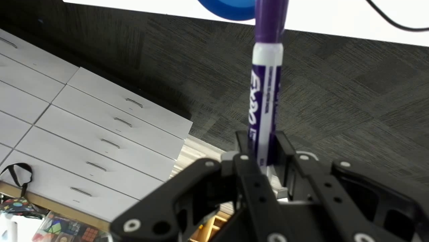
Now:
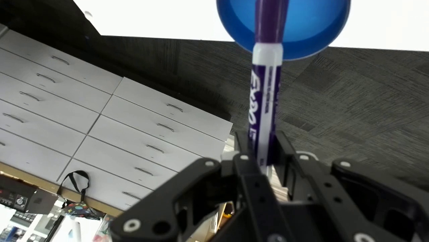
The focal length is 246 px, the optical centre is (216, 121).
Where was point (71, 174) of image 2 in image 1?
[11, 166]
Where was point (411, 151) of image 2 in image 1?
[349, 154]
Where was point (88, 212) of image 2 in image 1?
[29, 210]
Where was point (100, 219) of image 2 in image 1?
[42, 217]
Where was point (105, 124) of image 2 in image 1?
[55, 115]
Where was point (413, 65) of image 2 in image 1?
[352, 75]
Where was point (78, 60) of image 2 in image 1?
[28, 44]
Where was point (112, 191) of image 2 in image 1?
[59, 186]
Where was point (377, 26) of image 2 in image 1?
[314, 12]
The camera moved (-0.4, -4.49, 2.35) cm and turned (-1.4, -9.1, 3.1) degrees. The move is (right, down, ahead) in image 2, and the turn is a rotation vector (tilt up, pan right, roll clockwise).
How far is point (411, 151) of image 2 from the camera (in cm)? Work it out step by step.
In image 1: (349, 154)
Lens distortion: small
Without the rotation = (349, 154) rotated by (1.4, 9.1, -3.1) degrees = (406, 142)
Disparity in y = 142 - 151 = -9 px, too small to triangulate
Depth ~ 136.0 cm
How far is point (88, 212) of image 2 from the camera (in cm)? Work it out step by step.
In image 1: (29, 210)
Lens distortion: small
Without the rotation = (29, 210) rotated by (1.4, 9.1, -3.1) degrees = (90, 203)
Disparity in y = 203 - 212 = -9 px, too small to triangulate
Depth ~ 136.6 cm
